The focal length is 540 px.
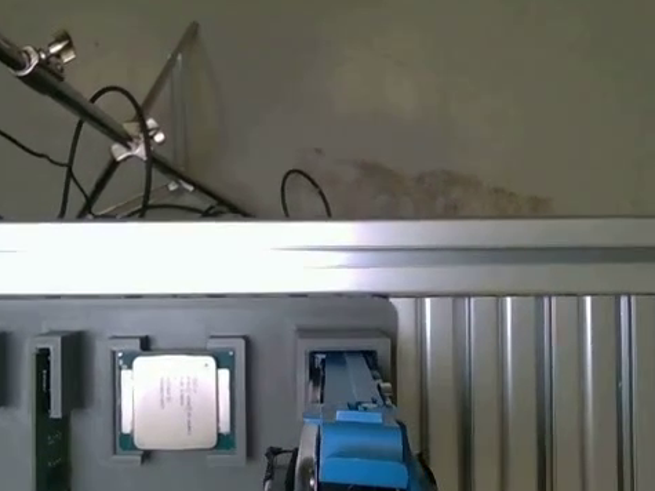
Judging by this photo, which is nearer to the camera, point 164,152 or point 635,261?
point 635,261

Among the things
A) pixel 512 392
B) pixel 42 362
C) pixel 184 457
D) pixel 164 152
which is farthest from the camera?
pixel 164 152

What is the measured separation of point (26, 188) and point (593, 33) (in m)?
1.212

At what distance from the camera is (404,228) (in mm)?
268

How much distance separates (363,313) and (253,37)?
98.6cm

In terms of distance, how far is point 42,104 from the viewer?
1.083m

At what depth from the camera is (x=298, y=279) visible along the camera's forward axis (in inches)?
10.34

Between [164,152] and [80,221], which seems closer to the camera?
[80,221]

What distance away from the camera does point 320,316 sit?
10.11 inches

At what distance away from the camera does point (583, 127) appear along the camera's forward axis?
1.148m

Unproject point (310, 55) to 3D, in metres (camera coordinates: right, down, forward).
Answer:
(-0.035, -0.388, 1.122)

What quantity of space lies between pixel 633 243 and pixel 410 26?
0.977m

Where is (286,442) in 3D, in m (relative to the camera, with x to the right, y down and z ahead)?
(-0.019, 0.092, 0.249)

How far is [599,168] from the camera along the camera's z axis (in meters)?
1.143

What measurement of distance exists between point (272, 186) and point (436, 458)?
87.8 cm

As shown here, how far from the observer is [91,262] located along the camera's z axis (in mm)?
257

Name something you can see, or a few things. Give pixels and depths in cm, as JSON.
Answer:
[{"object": "CPU chip", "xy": [174, 400], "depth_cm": 23.6}, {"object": "grey fixture", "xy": [262, 327], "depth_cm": 25.5}, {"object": "disk", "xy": [359, 480], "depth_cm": 10.0}]

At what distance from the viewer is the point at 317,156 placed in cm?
110.9
